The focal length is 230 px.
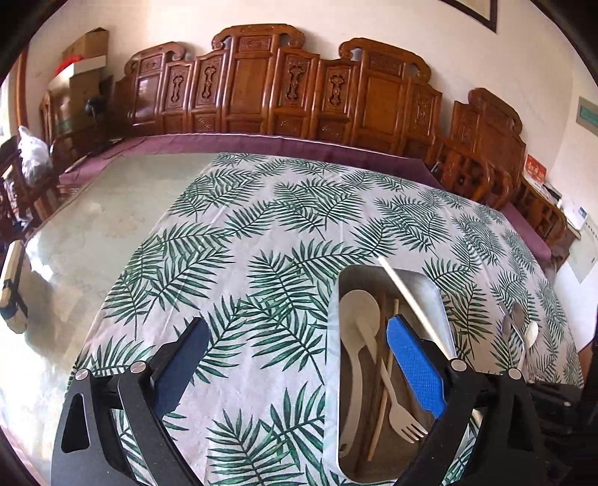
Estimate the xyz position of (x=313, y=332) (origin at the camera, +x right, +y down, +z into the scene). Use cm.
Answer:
(1.6, 8.2, 23.2)

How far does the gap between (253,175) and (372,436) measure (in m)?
0.490

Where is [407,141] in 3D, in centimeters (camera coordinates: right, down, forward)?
(58.3, -60.7, 102.3)

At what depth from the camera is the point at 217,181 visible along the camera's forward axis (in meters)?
0.438

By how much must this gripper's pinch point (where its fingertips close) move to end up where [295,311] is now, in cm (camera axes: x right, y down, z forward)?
(-0.4, 2.8, 11.8)

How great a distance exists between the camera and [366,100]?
944 millimetres

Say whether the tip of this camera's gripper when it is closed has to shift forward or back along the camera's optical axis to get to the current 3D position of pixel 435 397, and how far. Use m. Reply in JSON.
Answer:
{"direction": "back", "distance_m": 0.070}

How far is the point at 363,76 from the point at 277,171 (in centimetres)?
90.2

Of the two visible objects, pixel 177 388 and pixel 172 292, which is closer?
pixel 177 388

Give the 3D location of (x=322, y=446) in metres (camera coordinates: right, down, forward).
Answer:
(0.021, 0.167, 0.148)

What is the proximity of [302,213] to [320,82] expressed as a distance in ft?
3.184

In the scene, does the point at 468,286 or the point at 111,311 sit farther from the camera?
the point at 468,286

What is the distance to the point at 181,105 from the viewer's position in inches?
39.13

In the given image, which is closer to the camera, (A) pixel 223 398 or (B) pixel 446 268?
(A) pixel 223 398

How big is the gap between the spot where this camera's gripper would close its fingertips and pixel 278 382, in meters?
0.104

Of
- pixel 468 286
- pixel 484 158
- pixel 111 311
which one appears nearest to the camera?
pixel 111 311

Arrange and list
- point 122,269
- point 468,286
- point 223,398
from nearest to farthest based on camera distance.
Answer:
point 223,398, point 122,269, point 468,286

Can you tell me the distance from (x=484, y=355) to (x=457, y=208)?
0.426 meters

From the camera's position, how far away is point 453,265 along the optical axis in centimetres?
33.5

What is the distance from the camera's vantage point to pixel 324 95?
3.130ft

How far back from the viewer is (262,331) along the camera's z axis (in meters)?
0.227

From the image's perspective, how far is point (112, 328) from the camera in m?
0.192

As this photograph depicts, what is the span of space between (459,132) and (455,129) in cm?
3.2

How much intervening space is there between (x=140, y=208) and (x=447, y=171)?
115.2 centimetres

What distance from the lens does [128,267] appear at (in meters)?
0.257

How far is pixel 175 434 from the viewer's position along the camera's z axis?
0.441 feet

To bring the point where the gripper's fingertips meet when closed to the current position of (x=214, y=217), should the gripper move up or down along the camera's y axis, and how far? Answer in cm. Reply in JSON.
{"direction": "up", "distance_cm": 9.4}
